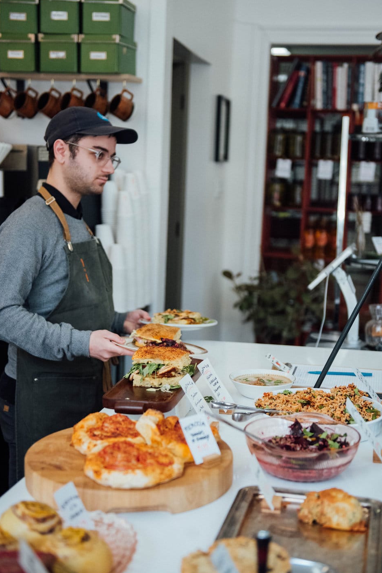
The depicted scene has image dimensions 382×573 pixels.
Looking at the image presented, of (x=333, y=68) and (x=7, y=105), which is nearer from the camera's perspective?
(x=7, y=105)

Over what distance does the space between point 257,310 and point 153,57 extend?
2.33m

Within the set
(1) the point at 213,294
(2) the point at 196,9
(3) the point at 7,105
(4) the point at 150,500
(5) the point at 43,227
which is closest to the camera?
(4) the point at 150,500

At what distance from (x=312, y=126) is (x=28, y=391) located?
4.34 metres

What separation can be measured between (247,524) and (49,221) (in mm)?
1353

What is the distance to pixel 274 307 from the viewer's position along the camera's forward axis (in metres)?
5.37

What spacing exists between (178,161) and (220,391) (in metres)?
3.63

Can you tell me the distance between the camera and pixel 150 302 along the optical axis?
398 centimetres

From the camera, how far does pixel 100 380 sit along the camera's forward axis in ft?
7.86

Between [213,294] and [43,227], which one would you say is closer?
[43,227]

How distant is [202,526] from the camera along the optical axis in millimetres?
1197

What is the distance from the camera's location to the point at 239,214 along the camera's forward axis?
18.9 ft

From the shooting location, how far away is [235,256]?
583 cm

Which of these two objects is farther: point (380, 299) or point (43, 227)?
point (380, 299)

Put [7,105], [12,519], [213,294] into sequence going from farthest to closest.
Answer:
[213,294] > [7,105] > [12,519]

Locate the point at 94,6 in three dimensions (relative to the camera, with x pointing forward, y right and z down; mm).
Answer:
(3517, -509, -1469)

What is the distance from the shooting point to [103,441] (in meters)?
1.32

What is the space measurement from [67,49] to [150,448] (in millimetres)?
2869

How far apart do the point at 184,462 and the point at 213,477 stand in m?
0.07

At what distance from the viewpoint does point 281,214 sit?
5.99m

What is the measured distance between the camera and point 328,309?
566 cm

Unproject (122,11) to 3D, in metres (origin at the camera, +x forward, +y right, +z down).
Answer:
(3.49, -0.36, -1.43)

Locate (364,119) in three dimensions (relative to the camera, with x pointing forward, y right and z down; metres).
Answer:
(3.39, 0.88, -0.84)
